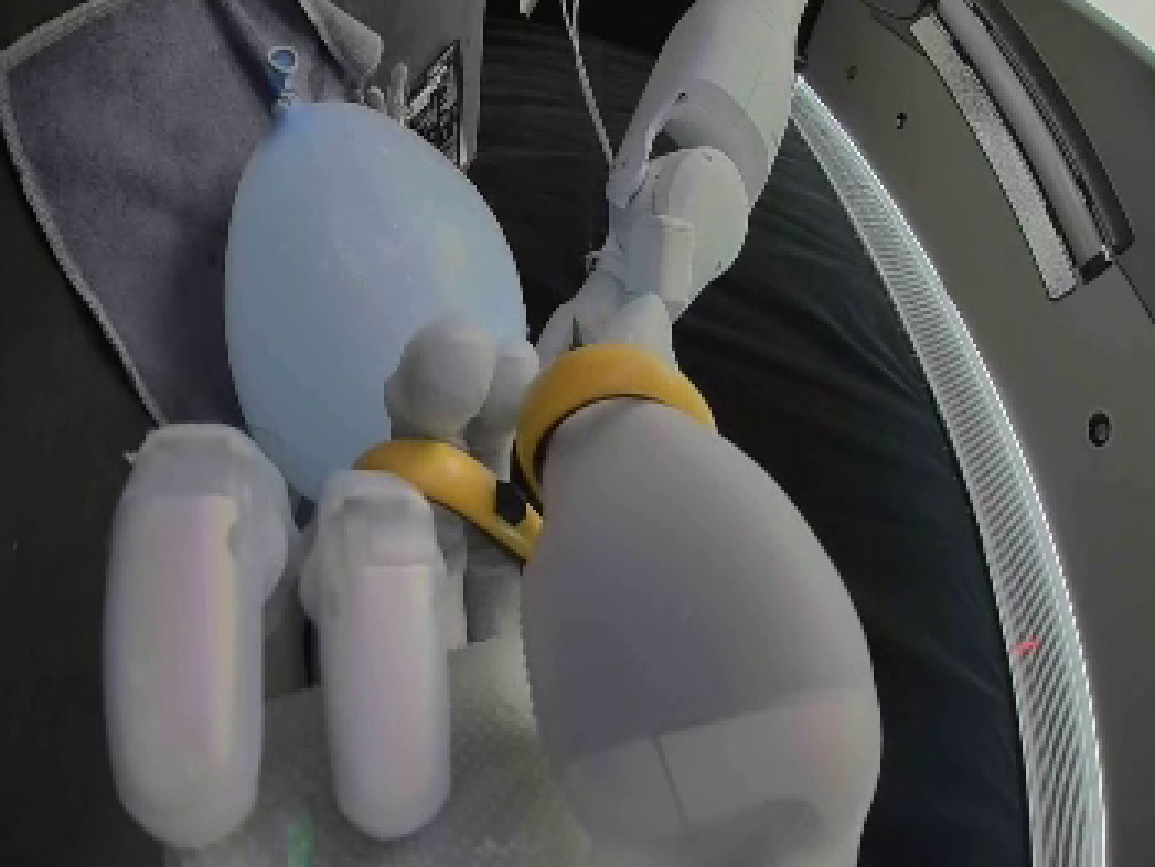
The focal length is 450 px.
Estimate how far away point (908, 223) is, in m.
1.373
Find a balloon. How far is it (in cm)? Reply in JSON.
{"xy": [352, 233], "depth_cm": 16.8}
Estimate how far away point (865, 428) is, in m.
1.099
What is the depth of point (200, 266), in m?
0.183
